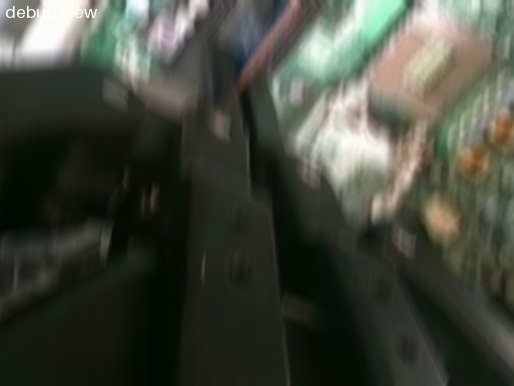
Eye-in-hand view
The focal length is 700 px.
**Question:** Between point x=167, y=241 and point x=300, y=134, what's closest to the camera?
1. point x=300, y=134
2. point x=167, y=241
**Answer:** 2

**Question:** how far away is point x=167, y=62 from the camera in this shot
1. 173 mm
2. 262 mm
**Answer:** 2

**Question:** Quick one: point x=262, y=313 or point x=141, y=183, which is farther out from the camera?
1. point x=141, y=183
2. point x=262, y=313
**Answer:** 1

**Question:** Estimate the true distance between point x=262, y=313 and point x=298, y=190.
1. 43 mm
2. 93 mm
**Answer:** 1

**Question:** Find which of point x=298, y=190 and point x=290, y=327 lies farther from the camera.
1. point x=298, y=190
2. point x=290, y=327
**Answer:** 1

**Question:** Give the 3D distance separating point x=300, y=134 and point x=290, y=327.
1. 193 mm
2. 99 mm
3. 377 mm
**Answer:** 1

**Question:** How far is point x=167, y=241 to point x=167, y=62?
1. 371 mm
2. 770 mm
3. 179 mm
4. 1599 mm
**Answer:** 3

